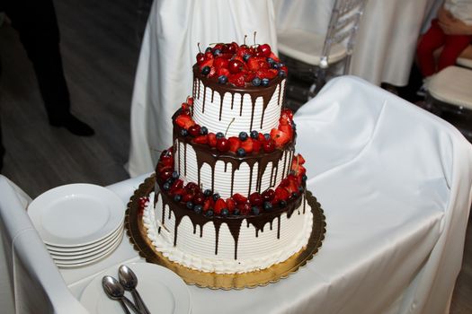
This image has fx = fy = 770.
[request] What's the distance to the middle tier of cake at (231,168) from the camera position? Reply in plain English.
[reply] About 1.48 m from the camera.
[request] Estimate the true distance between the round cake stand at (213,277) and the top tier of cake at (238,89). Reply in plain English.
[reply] About 0.37 m.
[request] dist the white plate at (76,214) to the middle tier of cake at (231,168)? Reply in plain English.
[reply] Just about 0.34 m.
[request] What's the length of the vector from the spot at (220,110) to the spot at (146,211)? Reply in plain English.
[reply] Estimated: 0.32 m.
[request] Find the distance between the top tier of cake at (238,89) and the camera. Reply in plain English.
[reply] About 1.43 m from the camera.
